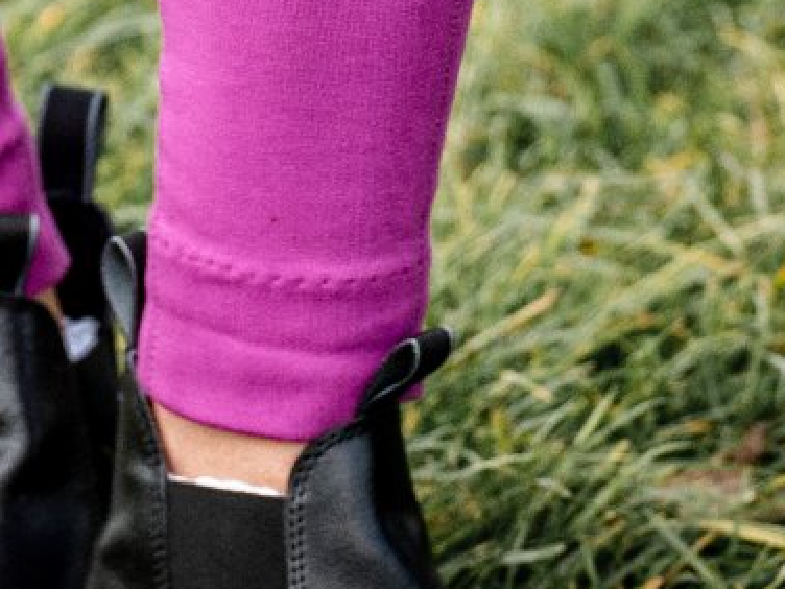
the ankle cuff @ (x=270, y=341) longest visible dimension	0.08 meters
